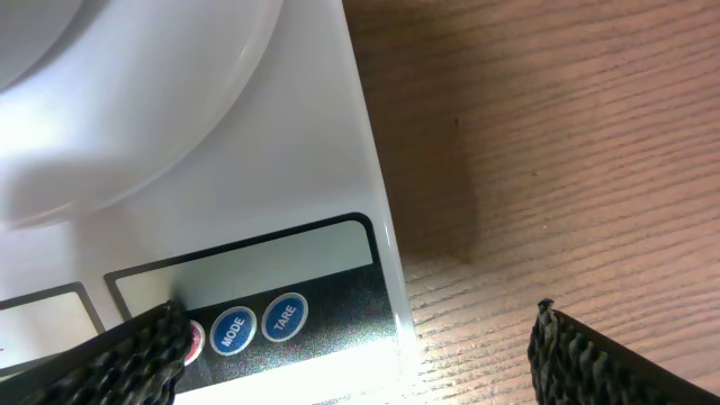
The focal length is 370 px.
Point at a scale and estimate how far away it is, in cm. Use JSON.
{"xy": [251, 236], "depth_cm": 9.2}
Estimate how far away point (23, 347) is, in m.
0.090
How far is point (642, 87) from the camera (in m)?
0.125
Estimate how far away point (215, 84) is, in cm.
7.8
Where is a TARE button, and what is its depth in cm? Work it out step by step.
Pixel: (286, 313)
Endpoints: (265, 336), (303, 298)
Apparent size = sqrt((303 - 265)^2 + (336 - 298)^2) = 54 px
True size: about 1.5 cm
Depth = focal length * true size / apparent size = 370 * 1.5 / 54 = 10.3 cm
